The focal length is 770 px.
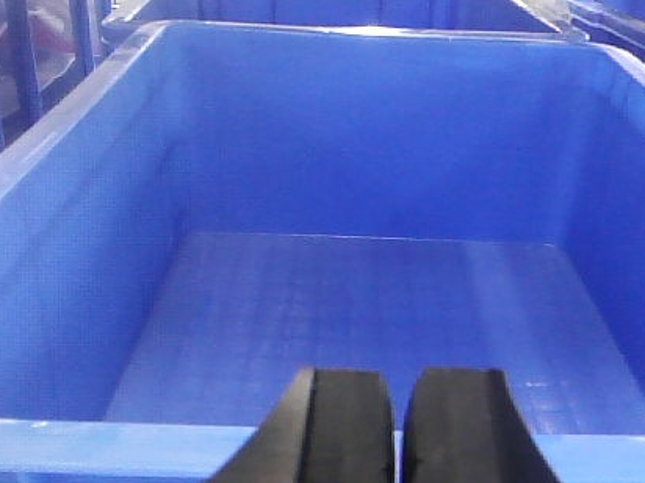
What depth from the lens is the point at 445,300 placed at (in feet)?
1.699

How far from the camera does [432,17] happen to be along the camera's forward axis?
89.2cm

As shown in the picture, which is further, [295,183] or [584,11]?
[584,11]

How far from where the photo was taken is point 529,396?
0.428m

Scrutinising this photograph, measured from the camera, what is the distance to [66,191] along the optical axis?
13.40 inches

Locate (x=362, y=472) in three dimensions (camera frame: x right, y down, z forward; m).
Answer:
(0.005, 0.027, 0.091)

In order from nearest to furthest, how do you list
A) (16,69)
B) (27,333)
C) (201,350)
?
1. (27,333)
2. (201,350)
3. (16,69)

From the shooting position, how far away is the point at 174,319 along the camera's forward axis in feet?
1.599

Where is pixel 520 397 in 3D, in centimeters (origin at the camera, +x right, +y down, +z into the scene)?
(11.2, 8.9, 42.9)

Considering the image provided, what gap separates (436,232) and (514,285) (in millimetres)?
82

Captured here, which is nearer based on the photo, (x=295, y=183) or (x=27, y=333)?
(x=27, y=333)

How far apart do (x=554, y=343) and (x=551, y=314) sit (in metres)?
0.034

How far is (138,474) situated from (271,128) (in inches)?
16.03

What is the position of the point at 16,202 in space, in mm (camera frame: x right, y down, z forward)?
(-111, -14, 290)

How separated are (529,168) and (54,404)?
1.227ft

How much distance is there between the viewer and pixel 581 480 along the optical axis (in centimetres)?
17.6

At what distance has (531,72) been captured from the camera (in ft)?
1.754

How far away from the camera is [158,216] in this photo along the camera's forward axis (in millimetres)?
509

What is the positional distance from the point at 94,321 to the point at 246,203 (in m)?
0.216

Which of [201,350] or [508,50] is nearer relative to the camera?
[201,350]

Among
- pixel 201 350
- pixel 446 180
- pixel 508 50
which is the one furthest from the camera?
pixel 446 180

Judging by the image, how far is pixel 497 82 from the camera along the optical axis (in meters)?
0.539

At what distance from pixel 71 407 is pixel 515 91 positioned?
35.9 cm
